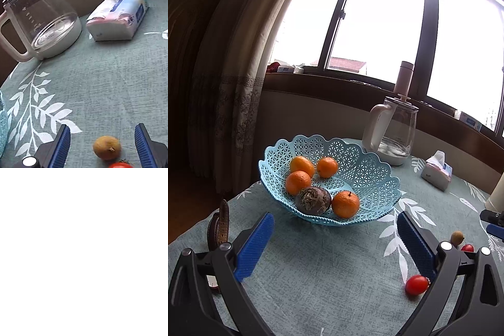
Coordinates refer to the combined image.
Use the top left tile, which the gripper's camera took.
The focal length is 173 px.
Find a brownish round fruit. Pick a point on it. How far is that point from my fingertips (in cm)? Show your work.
Where the fingertips would meet: pixel (103, 131), depth ≈ 12.9 cm
Brownish round fruit: pixel (106, 147), depth ≈ 16.7 cm
Forward = object depth - fingertip depth = 16.7 - 12.9 = 3.8 cm
Right of the fingertips ≈ 0.3 cm
Down from the fingertips ≈ 2.8 cm
Straight-line distance = √(forward² + right² + down²) = √(3.8² + 0.3² + 2.8²) = 4.7 cm
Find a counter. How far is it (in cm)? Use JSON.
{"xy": [160, 78], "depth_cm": 21.7}
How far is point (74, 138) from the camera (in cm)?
21.8
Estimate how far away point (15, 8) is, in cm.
33.0
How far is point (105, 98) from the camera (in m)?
0.238
